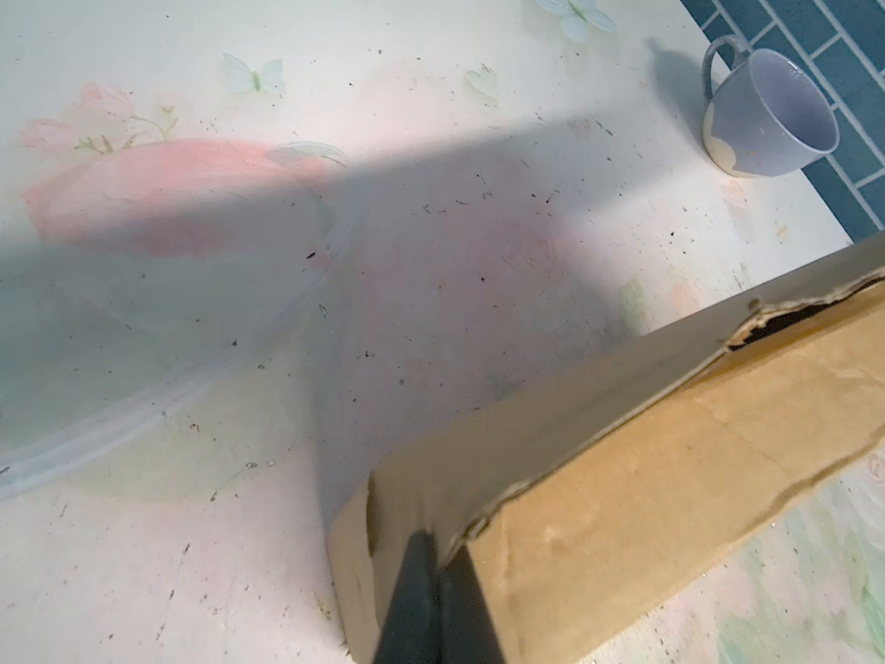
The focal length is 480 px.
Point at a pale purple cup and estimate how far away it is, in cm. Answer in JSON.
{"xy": [764, 117], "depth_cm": 45.0}
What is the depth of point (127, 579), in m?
0.217
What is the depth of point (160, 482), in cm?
23.5
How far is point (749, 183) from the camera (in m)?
0.535
